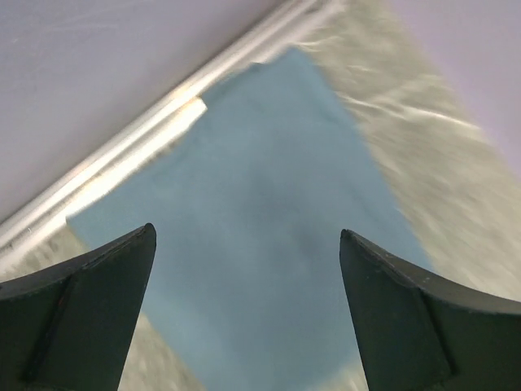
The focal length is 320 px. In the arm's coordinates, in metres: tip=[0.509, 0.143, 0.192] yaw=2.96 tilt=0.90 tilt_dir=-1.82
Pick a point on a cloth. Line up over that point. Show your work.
Cloth: pixel (250, 203)
Where the gripper would land: (240, 218)
Error right in the image ≈ 0.010 m
Error up in the image ≈ 0.016 m
Image right, in the arm's axes = (cos(yaw), sin(yaw)) = (cos(2.96), sin(2.96)) = (-0.984, 0.181)
Image up, in the arm's axes = (-sin(yaw), cos(yaw)) = (-0.181, -0.984)
Move = error right × image right + error up × image up = 0.010 × (-0.984, 0.181) + 0.016 × (-0.181, -0.984) = (-0.013, -0.014) m
Goal = tip + move = (0.509, 0.143) + (-0.013, -0.014) = (0.496, 0.129) m
Length of the move = √((-0.013)² + (-0.014)²) = 0.019 m
Lined up before the move (within 0.02 m)? 0.019 < 0.02, so yes
